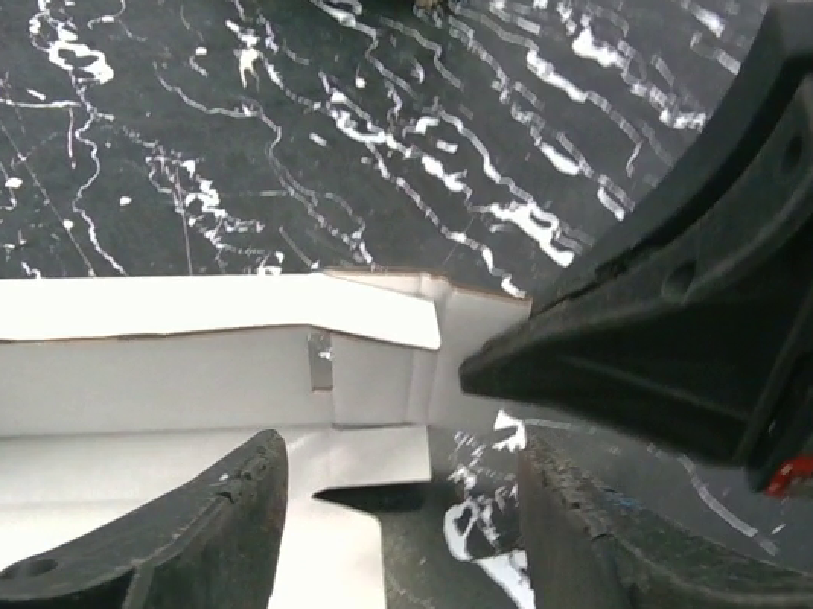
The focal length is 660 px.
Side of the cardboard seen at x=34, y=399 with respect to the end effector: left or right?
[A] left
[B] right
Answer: A
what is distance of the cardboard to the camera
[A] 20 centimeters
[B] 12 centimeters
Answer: A
